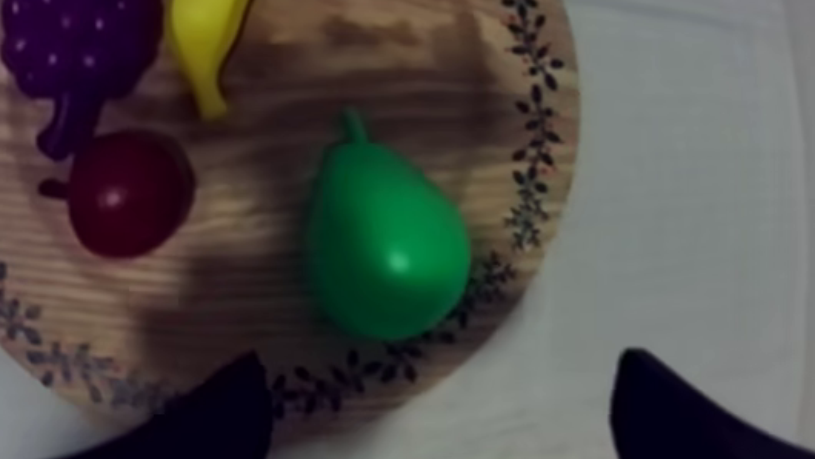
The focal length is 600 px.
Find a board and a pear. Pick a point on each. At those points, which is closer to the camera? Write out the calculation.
Board: at (540, 131), depth ~ 26.9 cm
Pear: at (383, 247), depth ~ 19.8 cm
Comparison: 19.8 < 26.9
Answer: pear
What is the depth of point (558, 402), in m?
0.30
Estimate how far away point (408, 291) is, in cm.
20.1
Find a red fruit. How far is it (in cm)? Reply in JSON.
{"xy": [125, 193], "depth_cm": 17.6}
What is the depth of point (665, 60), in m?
0.31
